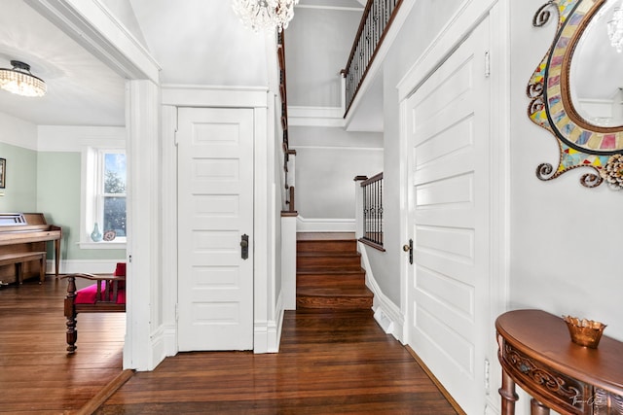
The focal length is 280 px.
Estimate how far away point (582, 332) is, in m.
0.770
